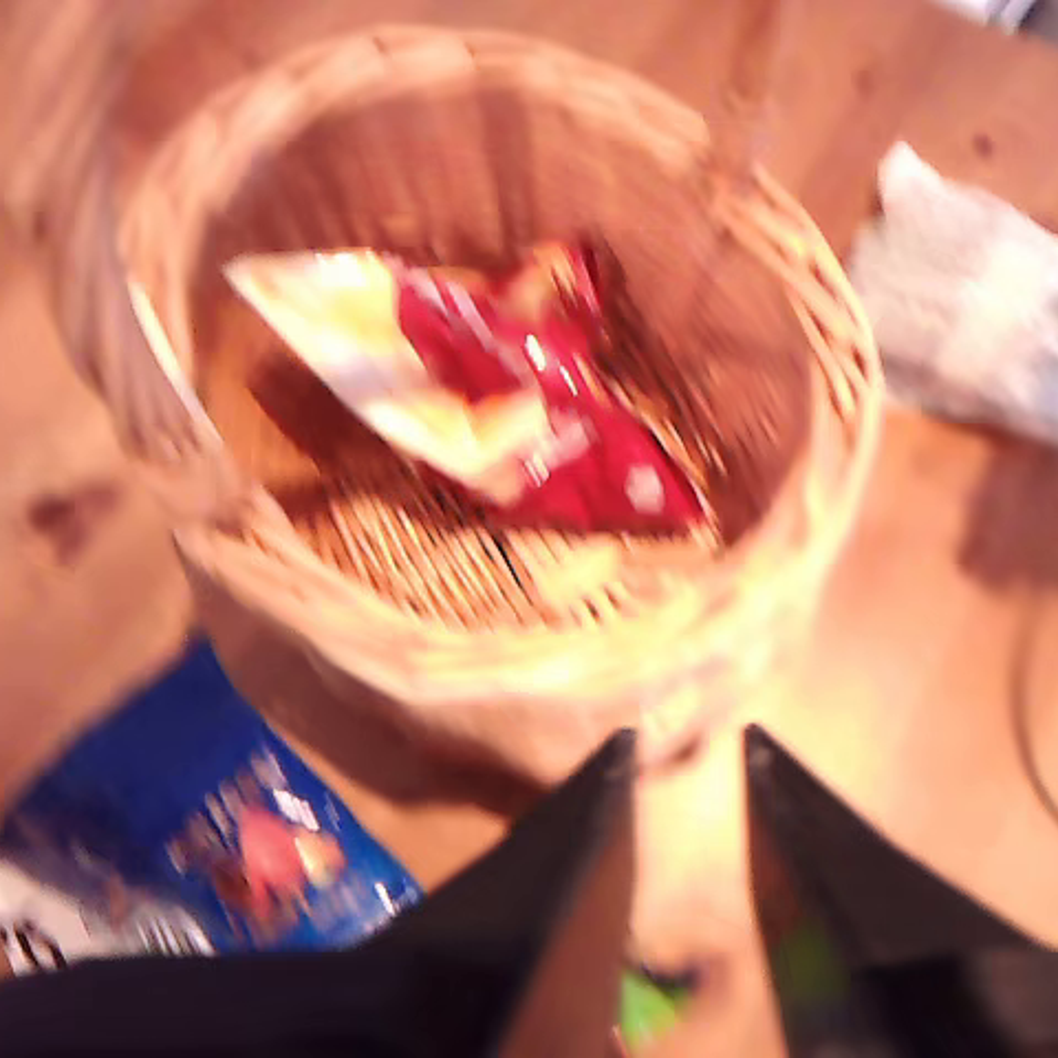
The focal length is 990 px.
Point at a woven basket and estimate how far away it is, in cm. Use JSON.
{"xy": [430, 144], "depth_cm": 31.0}
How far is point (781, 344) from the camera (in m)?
0.29
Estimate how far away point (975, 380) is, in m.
0.36
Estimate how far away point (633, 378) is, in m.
0.38
